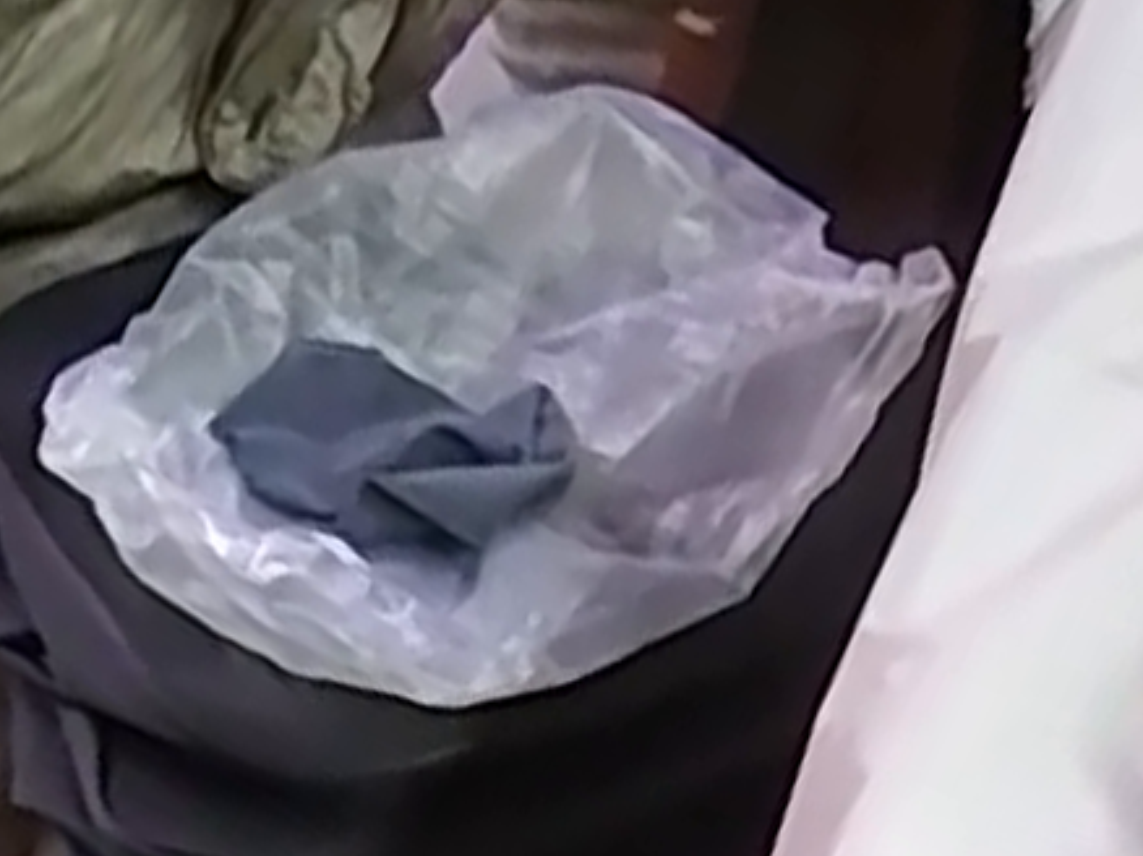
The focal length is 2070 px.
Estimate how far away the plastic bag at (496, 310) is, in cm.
100.8
